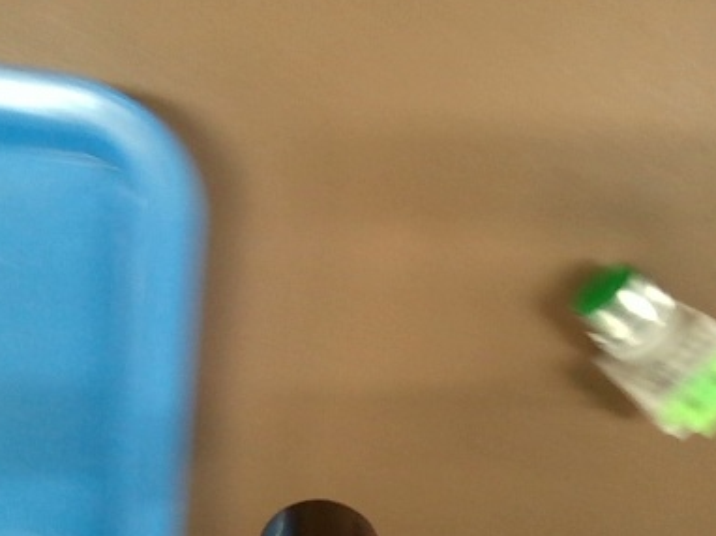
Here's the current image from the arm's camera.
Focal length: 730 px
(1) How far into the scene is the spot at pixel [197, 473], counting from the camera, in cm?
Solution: 26.8 centimeters or so.
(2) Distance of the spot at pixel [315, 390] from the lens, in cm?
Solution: 26.6 centimeters, roughly.
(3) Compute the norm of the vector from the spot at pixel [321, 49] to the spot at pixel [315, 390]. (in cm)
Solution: Somewhere around 11.8 centimeters.
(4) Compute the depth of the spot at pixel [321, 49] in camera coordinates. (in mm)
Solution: It's roughly 244 millimeters from the lens.
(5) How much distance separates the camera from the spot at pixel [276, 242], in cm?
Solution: That's 25.4 centimeters.
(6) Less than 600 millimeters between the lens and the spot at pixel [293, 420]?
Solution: yes
